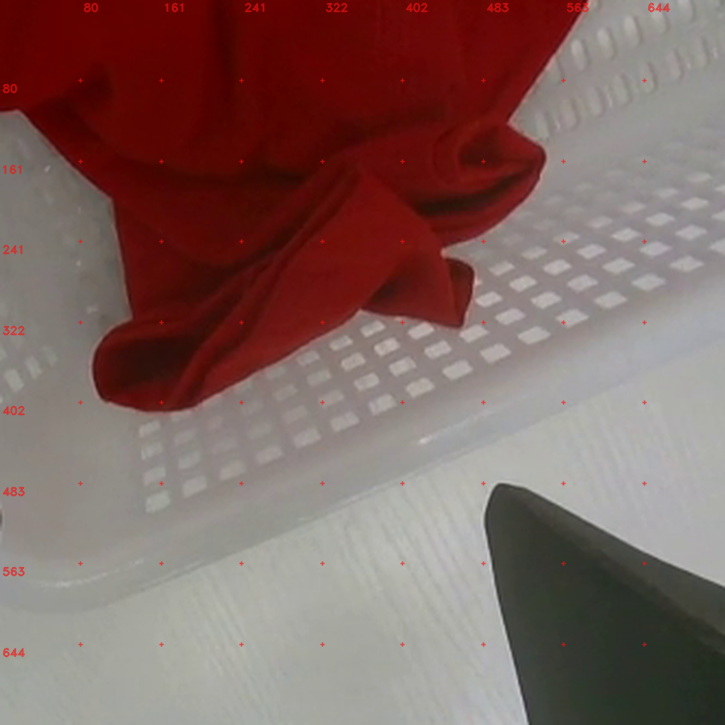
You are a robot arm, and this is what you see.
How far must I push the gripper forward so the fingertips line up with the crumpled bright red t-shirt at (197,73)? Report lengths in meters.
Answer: 0.137 m
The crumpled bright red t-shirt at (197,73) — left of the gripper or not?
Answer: Yes
